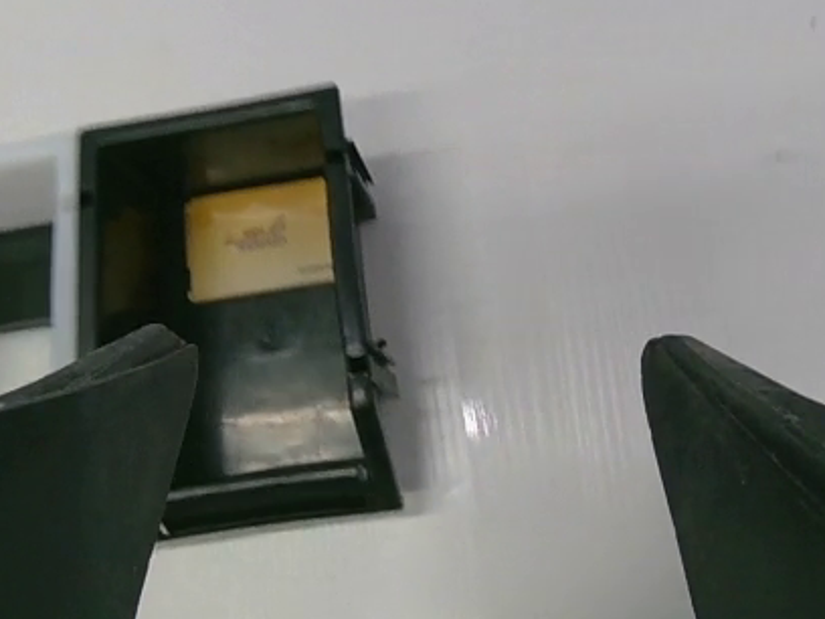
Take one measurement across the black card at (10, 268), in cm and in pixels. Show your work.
Real size ≈ 5.4 cm
Edges: (10, 229), (10, 330)
Apparent size = 330 - 229 = 101 px
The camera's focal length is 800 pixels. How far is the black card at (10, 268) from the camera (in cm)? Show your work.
Distance = focal length · real size / apparent size = 800 · 5.4 / 101 = 42.8 cm
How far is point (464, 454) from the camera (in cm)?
36.9
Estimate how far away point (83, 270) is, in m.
0.332
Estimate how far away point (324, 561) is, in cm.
36.2
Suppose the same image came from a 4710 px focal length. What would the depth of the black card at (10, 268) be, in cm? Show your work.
Distance = focal length · real size / apparent size = 4710 · 5.4 / 101 = 251.8 cm
